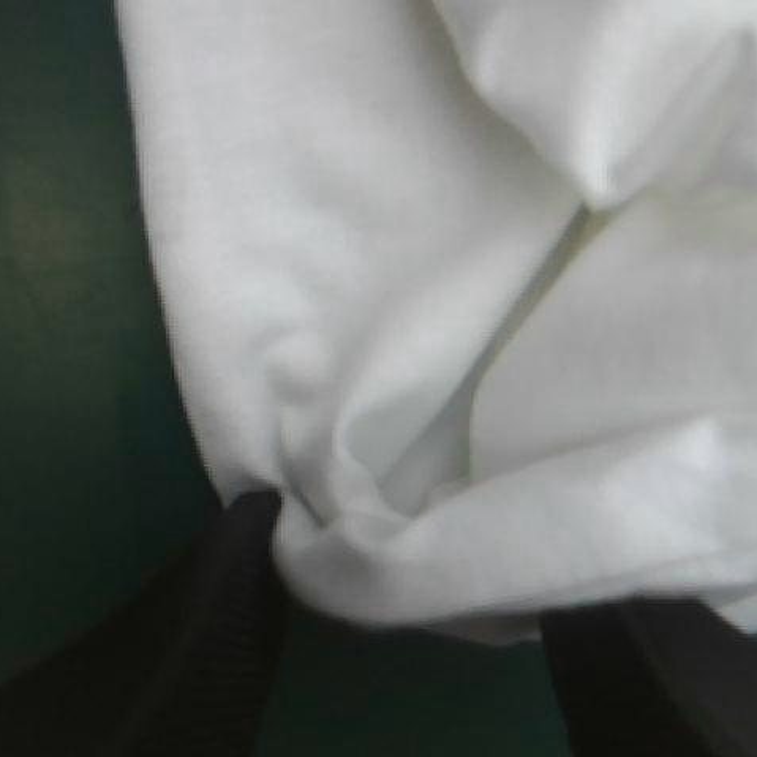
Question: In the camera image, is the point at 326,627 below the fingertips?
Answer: yes

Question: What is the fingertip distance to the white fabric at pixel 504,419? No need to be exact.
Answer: 3 cm

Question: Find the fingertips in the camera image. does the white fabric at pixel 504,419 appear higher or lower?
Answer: higher

